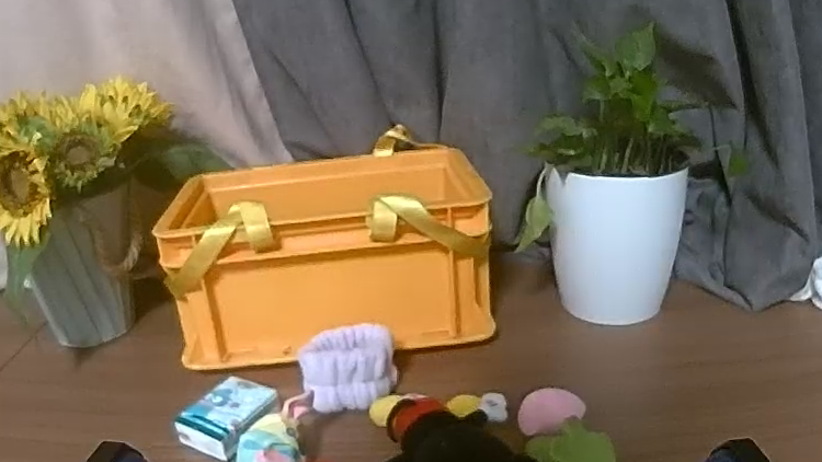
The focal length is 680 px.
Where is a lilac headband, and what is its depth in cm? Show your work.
Position in the image: (349, 366)
Edge pixels: (300, 374), (396, 364)
Apparent size = sqrt((396 - 300)^2 + (374 - 364)^2) = 97 px
Actual size: about 7.7 cm
Depth = focal length * actual size / apparent size = 680 * 7.7 / 97 = 54.0 cm
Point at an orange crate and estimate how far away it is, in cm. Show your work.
Position in the image: (331, 265)
Edge pixels: (163, 270), (491, 236)
Apparent size = sqrt((491 - 163)^2 + (270 - 236)^2) = 330 px
Actual size: about 28.2 cm
Depth = focal length * actual size / apparent size = 680 * 28.2 / 330 = 58.1 cm
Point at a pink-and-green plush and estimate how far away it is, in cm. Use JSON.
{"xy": [562, 441], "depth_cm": 42.4}
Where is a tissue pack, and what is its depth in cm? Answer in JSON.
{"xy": [224, 417], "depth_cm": 48.6}
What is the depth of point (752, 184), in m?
0.633
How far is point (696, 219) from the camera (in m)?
0.700
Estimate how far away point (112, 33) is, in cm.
68.7
